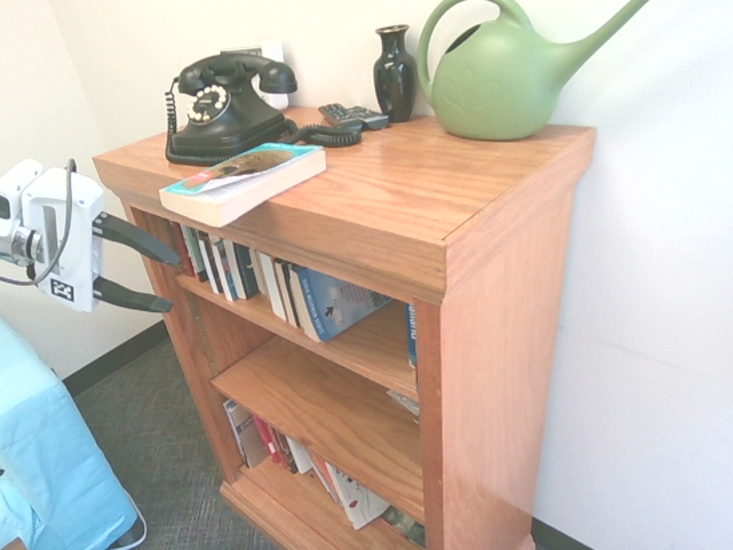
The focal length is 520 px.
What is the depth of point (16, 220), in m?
0.58
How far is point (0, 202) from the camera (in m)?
0.57
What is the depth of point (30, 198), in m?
0.56
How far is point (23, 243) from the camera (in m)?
0.61
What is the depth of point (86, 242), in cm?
59.9
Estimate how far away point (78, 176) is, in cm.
57.4
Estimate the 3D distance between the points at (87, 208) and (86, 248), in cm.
6.0
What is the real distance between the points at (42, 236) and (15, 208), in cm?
4.9
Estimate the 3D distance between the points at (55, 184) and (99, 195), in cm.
4.5
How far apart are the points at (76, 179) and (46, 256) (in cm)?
12.1
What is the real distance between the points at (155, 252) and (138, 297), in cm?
9.3
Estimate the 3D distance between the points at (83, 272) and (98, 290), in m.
0.04
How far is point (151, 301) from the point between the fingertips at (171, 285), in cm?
4.5
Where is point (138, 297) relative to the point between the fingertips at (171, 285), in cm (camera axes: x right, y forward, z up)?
-4.8, 2.3, -1.5
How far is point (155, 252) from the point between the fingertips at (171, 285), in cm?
5.6
